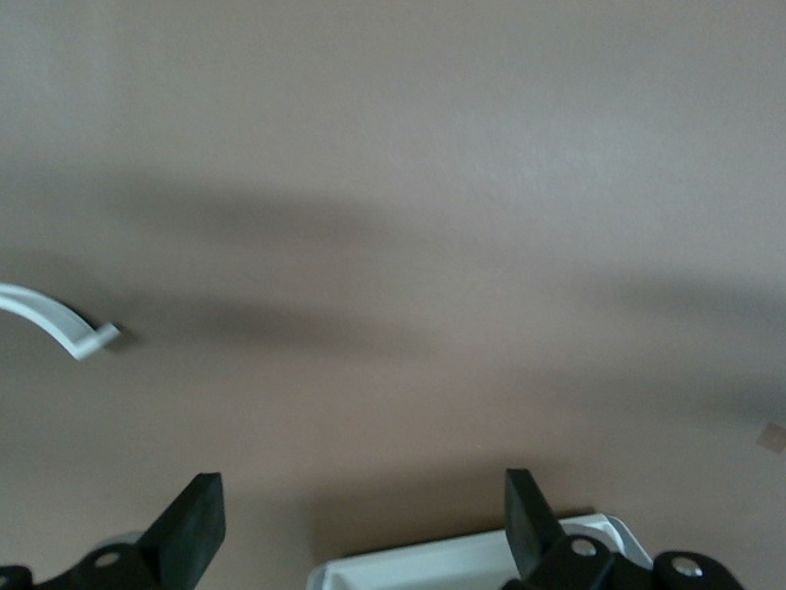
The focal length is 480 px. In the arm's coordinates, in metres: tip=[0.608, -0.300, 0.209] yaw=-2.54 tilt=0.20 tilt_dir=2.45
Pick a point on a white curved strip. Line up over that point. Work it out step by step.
White curved strip: at (64, 325)
Going straight down, the gripper lands at: (367, 305)
Gap right in the image: about -0.222 m
Gap up in the image: about -0.003 m
Image right, in the arm's axes = (cos(yaw), sin(yaw)) = (cos(-2.54), sin(-2.54)) = (-0.824, -0.566)
Image up, in the arm's axes = (-sin(yaw), cos(yaw)) = (0.566, -0.824)
Move = gap right * image right + gap up * image up = -0.222 * (-0.824, -0.566) + (-0.003) * (0.566, -0.824) = (0.181, 0.128) m
Goal = tip + move = (0.608, -0.300) + (0.181, 0.128) = (0.789, -0.172) m
Length of the move = sqrt(0.181^2 + 0.128^2) = 0.222 m
Lined up before moving (within 0.02 m)? 0.222 >= 0.02, so no
